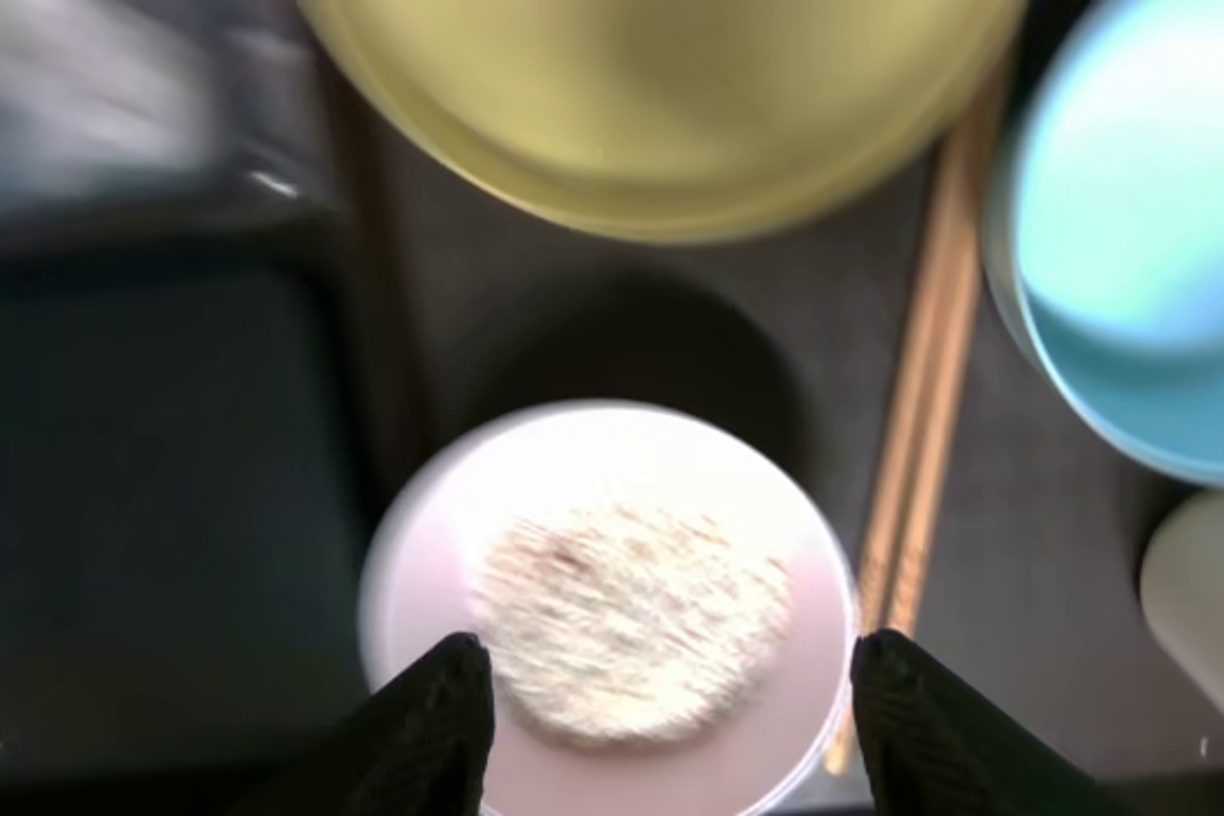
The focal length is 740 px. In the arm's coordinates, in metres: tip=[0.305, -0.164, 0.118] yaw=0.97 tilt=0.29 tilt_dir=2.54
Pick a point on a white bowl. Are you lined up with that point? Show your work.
White bowl: at (572, 445)
Spot straight below the gripper: (661, 463)
Gap right in the picture ≈ -0.025 m
Gap up in the picture ≈ 0.005 m
Picture right, in the arm's axes = (cos(yaw), sin(yaw)) = (cos(0.97), sin(0.97)) = (0.565, 0.825)
Picture up, in the arm's axes = (-sin(yaw), cos(yaw)) = (-0.825, 0.565)
Move = gap right * picture right + gap up * picture up = -0.025 * (0.565, 0.825) + 0.005 * (-0.825, 0.565) = (-0.018, -0.018) m
New position = tip + move = (0.305, -0.164) + (-0.018, -0.018) = (0.287, -0.182) m
Distance to move = sqrt((-0.018)^2 + (-0.018)^2) = 0.025 m
Lined up (within 0.02 m)? 0.025 >= 0.02, so no
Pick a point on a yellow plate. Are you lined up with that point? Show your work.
Yellow plate: at (667, 121)
Spot straight below the gripper: (661, 463)
Gap right in the picture ≈ 0.000 m
Gap up in the picture ≈ 0.092 m
Picture right, in the arm's axes = (cos(yaw), sin(yaw)) = (cos(0.97), sin(0.97)) = (0.565, 0.825)
Picture up, in the arm's axes = (-sin(yaw), cos(yaw)) = (-0.825, 0.565)
Move = gap right * picture right + gap up * picture up = 0.000 * (0.565, 0.825) + 0.092 * (-0.825, 0.565) = (-0.076, 0.052) m
New position = tip + move = (0.305, -0.164) + (-0.076, 0.052) = (0.229, -0.112) m
Distance to move = sqrt((-0.076)^2 + 0.052^2) = 0.092 m
Lined up (within 0.02 m)? 0.092 >= 0.02, so no
